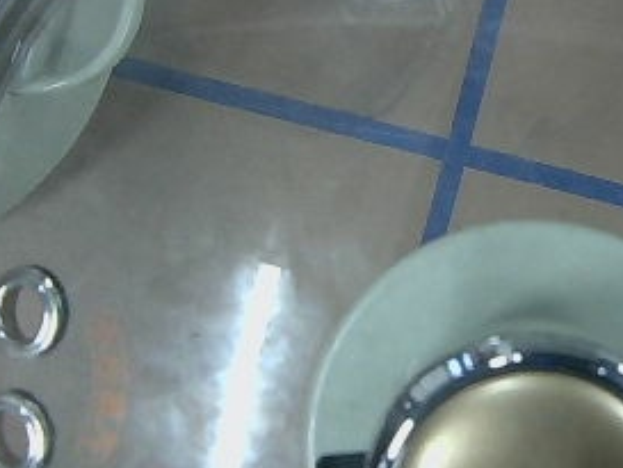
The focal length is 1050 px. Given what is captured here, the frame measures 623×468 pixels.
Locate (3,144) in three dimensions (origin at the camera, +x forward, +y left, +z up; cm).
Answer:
(21.0, 5.8, 1.7)

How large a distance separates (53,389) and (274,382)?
0.07 m

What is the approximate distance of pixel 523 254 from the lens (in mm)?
158

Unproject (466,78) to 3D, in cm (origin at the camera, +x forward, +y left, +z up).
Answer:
(44.4, -6.6, 6.6)

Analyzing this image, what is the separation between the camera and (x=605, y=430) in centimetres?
13.5

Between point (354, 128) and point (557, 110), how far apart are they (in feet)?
0.29

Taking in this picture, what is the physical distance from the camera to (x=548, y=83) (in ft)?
1.42

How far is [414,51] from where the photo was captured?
0.44 m

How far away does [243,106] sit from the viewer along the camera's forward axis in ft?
1.41

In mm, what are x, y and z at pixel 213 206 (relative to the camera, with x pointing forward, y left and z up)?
(395, 35, 10)

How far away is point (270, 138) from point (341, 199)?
0.143 ft

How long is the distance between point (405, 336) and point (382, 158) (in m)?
0.31

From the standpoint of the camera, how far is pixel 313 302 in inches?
13.97

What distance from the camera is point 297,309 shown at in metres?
0.34

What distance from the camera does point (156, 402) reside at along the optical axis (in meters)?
0.27

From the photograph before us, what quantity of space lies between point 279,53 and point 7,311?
0.688 ft

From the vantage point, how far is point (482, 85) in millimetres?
443

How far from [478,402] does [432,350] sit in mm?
23
